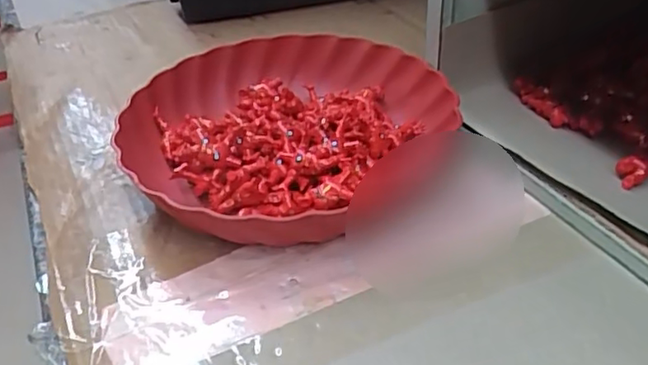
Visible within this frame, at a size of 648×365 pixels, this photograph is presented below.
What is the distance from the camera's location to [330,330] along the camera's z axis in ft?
1.123

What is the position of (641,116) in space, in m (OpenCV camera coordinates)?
(0.239, -0.049, 0.453)

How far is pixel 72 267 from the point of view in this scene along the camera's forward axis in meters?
0.392

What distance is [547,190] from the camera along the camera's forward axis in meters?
0.411

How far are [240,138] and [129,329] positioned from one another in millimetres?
151

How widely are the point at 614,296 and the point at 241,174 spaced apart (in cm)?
24.7

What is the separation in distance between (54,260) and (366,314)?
210 mm

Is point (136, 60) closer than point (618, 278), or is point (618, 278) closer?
point (618, 278)

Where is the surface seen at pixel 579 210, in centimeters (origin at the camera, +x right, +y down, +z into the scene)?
(16.8, 1.8, 39.5)

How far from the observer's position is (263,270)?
381 mm

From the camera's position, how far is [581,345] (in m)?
0.327

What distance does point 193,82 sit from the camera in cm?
55.8

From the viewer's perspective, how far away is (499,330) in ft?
1.108

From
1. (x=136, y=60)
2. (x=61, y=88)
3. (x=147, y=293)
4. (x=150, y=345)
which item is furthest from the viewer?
(x=136, y=60)

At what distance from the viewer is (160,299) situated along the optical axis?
1.204 feet

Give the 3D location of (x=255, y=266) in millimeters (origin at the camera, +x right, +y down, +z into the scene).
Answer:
(-44, 53, 385)

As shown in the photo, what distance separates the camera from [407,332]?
340 millimetres

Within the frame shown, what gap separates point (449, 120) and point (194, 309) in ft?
0.735

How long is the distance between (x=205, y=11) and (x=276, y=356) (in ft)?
1.940

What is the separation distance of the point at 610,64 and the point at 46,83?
540 mm

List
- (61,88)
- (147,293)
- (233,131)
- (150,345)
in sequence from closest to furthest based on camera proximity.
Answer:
(150,345) → (147,293) → (233,131) → (61,88)

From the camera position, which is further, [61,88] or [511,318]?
[61,88]

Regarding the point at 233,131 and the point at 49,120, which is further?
the point at 49,120
